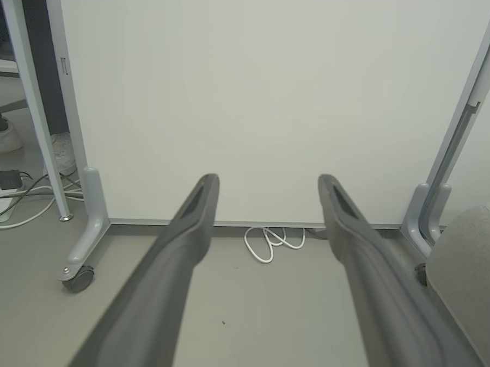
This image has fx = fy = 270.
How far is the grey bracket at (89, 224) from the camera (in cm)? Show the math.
True size ≈ 23.3 cm
Opposite edges: (79, 269), (100, 177)
Size in pixels = √((100 − 79)² + (269 − 177)²) = 94 px
Depth = focal length × true size ÷ size in pixels = 270 × 23.3 ÷ 94 = 66.9 cm
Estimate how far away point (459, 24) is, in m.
0.619
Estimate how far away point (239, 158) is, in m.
0.720
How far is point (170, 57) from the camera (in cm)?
59.1
